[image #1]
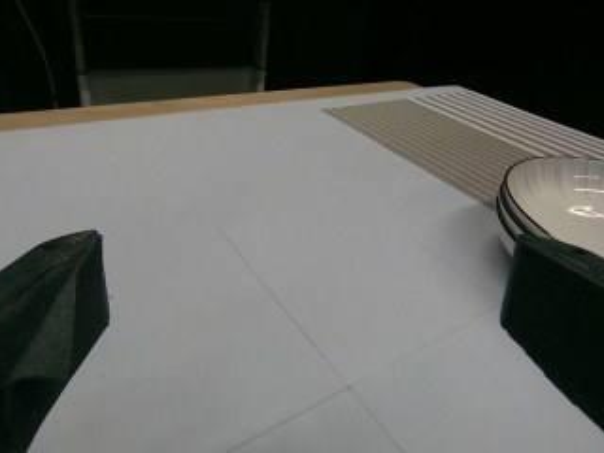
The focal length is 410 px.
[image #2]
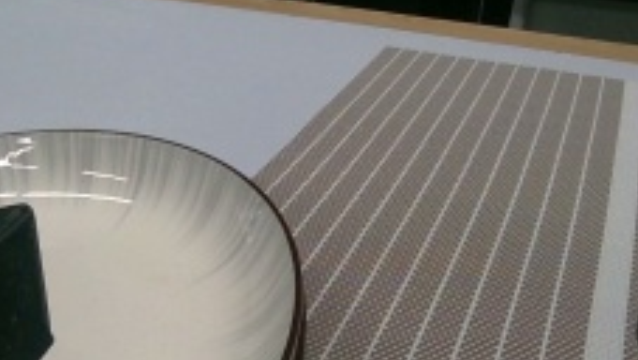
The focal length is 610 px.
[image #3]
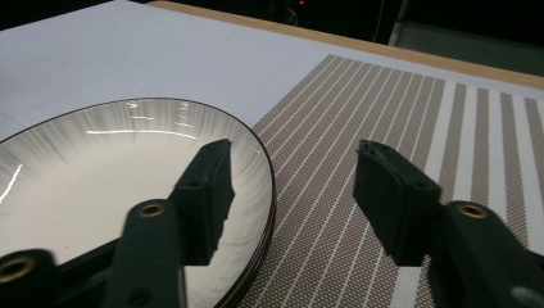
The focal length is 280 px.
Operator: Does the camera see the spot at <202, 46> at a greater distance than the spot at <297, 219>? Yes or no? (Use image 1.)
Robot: yes
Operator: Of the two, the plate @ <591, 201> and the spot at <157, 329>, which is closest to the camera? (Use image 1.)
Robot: the spot at <157, 329>
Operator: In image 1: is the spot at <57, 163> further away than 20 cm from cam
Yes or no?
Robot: yes
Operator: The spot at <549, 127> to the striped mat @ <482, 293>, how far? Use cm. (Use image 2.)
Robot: about 14.0 cm
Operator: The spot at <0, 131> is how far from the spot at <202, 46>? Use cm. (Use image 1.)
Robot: about 141.5 cm
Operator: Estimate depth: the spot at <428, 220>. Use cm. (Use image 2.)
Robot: about 25.8 cm
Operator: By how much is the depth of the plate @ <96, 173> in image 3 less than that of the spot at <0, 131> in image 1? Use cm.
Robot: 14.8 cm
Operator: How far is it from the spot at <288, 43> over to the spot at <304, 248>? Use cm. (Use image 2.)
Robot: about 22.9 cm
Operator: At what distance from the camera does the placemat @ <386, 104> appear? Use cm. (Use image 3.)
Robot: about 29.5 cm
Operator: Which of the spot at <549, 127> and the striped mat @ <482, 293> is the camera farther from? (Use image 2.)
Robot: the spot at <549, 127>
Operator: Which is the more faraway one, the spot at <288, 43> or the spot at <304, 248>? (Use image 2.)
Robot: the spot at <288, 43>
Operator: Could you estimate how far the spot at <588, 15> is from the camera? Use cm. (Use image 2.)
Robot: about 152.5 cm
